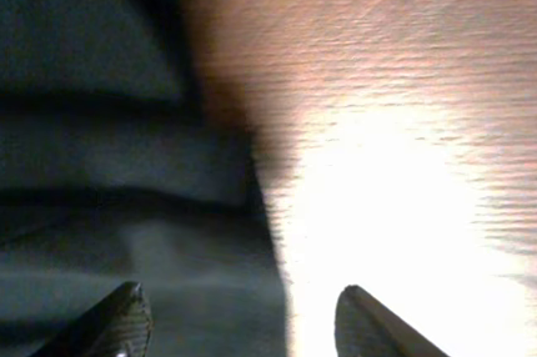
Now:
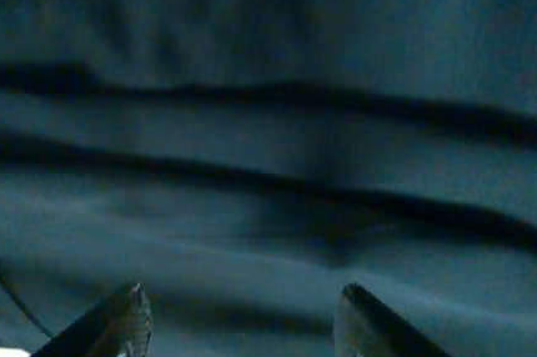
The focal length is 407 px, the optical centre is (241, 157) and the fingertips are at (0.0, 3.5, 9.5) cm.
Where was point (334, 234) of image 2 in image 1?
[34, 236]
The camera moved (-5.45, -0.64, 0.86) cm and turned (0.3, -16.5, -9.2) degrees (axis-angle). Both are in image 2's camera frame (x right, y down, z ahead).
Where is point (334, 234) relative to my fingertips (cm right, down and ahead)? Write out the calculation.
Same point in image 1: (34, 236)
Lens distortion: small
Without the rotation = (34, 236) rotated by (-0.3, 16.5, 9.2) degrees = (157, 208)
Parallax in x = 157 - 334 = -177 px
Pixels from centre = 157 - 241 = -84 px
Depth = (focal length * move right - pixels from centre * move ahead) / parallax = (407 * (-5.45) - (-84) * 0.86) / (-177) = (-2218.15 - (-72.24)) / (-177) = -2145.91 / (-177) = 12.1 cm
Right of the camera = (x - centre x) * depth / focal length = (334 - 241) * 12.1 / 407 = 2.8 cm
Down from the camera = (y - centre y) * depth / focal length = (234 - 157) * 12.1 / 407 = 2.3 cm
From the fingertips = (right, down, depth) - fingertips = (2.8, 2.3, 12.1) - (0.0, 3.5, 9.5) = (2.8, -1.2, 2.6) cm
Between the fingers? no
